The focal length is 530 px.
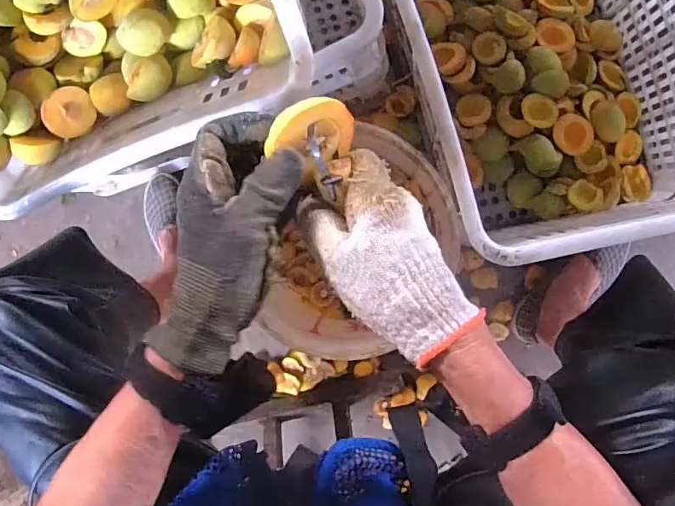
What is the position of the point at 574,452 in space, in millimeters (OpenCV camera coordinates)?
(142, 112, 271)

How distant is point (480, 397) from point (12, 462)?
36.6 cm

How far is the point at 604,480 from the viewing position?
0.845ft

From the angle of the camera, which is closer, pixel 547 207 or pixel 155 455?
pixel 155 455

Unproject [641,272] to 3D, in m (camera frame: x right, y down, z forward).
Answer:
(0.330, 0.012, 0.500)

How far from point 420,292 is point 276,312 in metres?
0.343

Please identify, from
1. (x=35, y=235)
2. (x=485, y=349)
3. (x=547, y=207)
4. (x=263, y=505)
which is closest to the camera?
(x=485, y=349)

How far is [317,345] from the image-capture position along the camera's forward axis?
1.878ft

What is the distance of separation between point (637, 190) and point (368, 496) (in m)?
0.562

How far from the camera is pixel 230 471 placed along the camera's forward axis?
38.2cm

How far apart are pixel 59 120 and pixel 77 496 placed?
1.182 feet

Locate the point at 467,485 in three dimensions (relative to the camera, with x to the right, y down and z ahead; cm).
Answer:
(10.8, 18.3, 38.4)

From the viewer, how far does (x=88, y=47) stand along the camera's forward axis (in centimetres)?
47.2

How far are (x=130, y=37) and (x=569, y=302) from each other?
0.578 meters

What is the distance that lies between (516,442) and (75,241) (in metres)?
0.505

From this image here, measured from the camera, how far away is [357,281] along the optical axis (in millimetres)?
295

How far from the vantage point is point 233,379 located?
0.350m

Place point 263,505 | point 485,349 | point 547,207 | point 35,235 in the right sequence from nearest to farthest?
1. point 485,349
2. point 263,505
3. point 547,207
4. point 35,235

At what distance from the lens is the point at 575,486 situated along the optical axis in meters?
0.258

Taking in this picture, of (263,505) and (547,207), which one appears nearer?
(263,505)

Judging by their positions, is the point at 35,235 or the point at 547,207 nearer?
the point at 547,207

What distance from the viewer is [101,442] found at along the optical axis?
0.948 feet

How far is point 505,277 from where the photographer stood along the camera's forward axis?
2.452ft
